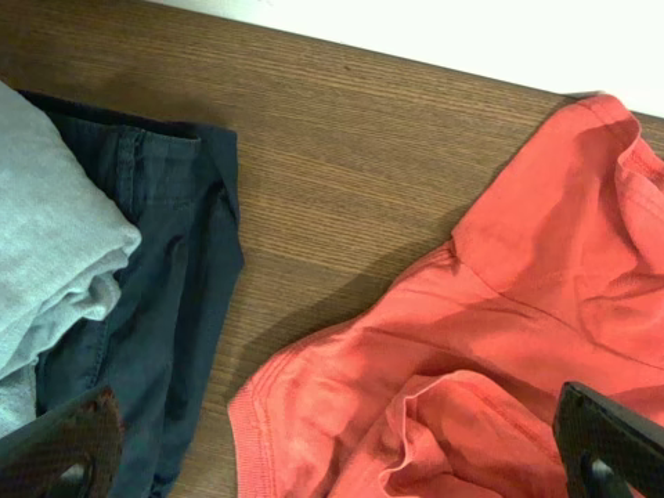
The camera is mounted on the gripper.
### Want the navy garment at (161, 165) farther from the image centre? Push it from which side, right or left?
right

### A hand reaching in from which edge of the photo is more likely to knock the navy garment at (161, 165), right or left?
left

